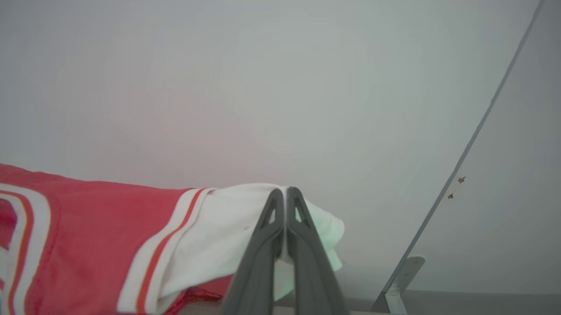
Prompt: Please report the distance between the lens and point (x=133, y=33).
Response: 272 mm

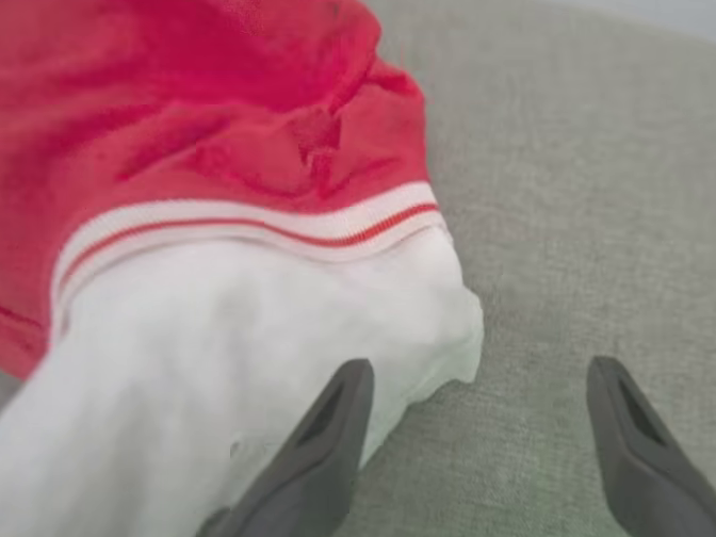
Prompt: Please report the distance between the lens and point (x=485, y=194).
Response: 200 mm

